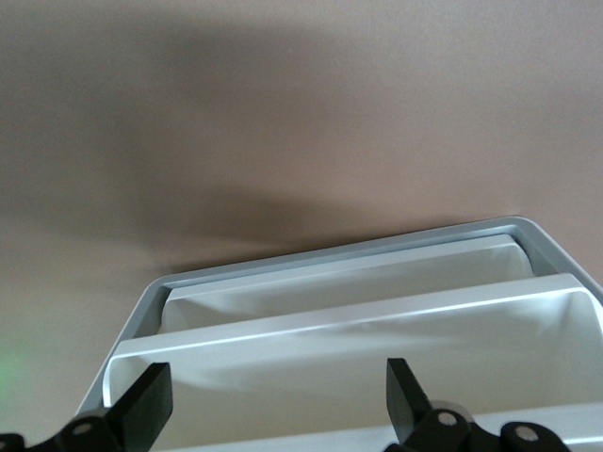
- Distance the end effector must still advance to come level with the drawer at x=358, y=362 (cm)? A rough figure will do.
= 4
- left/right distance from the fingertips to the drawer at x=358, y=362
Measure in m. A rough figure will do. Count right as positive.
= 0.04
